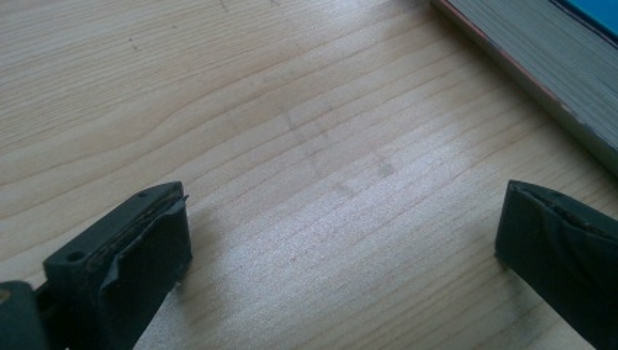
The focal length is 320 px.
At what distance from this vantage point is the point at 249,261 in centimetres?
9.6

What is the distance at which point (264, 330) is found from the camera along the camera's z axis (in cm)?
8.9

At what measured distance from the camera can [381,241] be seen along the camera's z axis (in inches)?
3.88

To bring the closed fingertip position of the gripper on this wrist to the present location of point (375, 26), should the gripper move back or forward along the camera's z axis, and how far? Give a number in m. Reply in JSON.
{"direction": "forward", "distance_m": 0.024}

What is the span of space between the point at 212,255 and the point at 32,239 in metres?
0.058

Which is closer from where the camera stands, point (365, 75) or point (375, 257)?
point (375, 257)

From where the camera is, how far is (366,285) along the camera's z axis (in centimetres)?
9.3

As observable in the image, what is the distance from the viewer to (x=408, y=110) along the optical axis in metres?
0.119

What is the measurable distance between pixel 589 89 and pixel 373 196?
0.069 metres

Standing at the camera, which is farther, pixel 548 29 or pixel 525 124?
pixel 525 124

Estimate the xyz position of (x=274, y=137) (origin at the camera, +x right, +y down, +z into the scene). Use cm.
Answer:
(-1.3, -1.4, 11.4)

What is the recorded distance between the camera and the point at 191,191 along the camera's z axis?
10.6 centimetres

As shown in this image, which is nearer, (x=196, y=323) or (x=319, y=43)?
(x=196, y=323)

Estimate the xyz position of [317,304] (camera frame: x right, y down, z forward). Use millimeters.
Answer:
(2, 37, 91)

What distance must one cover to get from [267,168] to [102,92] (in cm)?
7.5

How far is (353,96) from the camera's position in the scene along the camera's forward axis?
0.399 ft

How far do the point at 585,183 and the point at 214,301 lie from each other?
12.6 cm

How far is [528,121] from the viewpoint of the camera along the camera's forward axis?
0.381 ft

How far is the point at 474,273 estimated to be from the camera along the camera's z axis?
0.309 feet

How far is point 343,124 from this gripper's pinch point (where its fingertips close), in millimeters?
26

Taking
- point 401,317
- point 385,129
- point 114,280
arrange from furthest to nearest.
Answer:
point 385,129 → point 401,317 → point 114,280

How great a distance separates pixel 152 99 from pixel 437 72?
11.3 centimetres

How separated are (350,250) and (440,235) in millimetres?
29

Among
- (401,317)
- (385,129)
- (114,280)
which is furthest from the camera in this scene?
(385,129)

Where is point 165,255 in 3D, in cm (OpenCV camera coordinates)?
(-3.4, 1.9, 7.4)

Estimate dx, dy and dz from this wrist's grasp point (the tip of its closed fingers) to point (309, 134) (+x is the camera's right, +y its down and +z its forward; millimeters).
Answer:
(-10, -22, 1)

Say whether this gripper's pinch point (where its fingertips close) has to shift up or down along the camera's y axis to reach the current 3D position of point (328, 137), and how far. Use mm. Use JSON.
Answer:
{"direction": "up", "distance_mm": 21}
